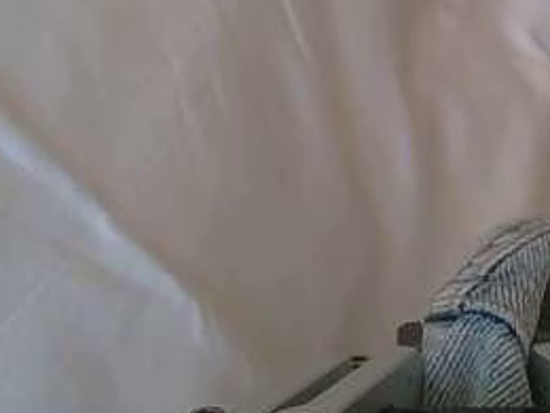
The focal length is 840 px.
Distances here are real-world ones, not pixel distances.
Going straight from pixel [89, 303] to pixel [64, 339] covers 0.009 meters.
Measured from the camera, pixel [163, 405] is 0.170 meters away.
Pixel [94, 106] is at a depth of 0.185 meters.
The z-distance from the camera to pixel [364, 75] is 0.259 meters.
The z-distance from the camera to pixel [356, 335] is 0.213 meters.
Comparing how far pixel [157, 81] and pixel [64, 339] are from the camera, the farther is pixel [157, 81].
